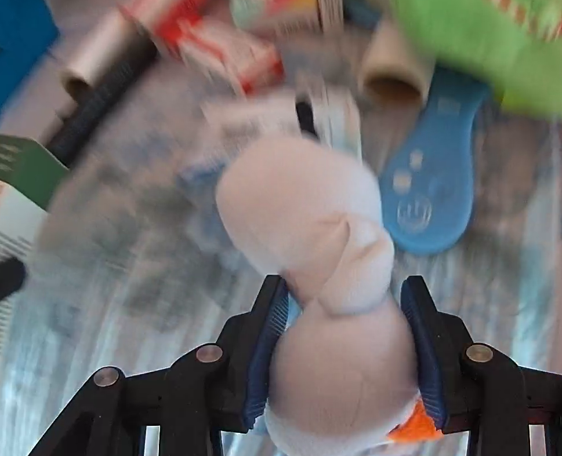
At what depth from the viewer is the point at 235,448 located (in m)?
0.150

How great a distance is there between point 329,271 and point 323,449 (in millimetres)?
54

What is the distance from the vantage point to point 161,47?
0.979 ft

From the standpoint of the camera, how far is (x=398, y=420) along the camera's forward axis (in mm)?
88

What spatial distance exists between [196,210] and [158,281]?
0.049 metres

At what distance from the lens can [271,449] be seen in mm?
147

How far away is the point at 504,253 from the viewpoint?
6.26 inches

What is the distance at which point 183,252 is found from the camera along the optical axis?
0.204 meters

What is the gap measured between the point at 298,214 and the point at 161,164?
15.5cm

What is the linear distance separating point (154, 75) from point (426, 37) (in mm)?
244

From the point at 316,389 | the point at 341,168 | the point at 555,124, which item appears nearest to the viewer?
the point at 316,389

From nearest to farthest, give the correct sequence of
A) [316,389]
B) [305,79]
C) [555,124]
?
[316,389] → [555,124] → [305,79]

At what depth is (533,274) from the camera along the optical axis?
150 millimetres

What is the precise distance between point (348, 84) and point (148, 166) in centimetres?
15.4

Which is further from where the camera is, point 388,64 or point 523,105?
point 388,64

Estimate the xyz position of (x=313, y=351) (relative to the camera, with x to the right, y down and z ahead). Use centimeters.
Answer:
(0.8, 3.3, 9.2)

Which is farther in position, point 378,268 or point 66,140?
point 66,140

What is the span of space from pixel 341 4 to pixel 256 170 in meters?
0.205

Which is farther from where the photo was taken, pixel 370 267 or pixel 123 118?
pixel 123 118

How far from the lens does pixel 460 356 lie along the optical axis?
0.074 m

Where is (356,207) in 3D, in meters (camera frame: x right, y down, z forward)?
(0.025, -0.007, 0.118)

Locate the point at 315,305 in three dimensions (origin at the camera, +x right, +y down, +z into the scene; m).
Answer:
(0.010, 0.023, 0.103)

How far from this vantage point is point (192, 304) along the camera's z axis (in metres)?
0.188
